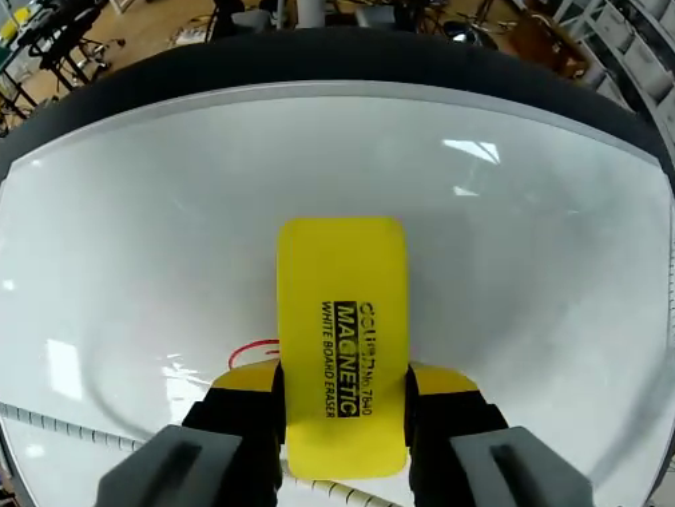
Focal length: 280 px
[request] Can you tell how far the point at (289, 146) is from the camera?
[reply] 14.8 cm.
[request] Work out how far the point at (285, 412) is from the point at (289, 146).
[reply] 13.1 cm.
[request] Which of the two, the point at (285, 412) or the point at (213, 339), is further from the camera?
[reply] The point at (213, 339).
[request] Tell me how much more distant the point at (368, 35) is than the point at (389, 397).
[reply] 9.0 cm.
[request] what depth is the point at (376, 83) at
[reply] 15.9 cm.
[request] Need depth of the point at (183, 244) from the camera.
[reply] 13.5 cm.
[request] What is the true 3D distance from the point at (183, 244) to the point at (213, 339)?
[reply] 5.2 cm.
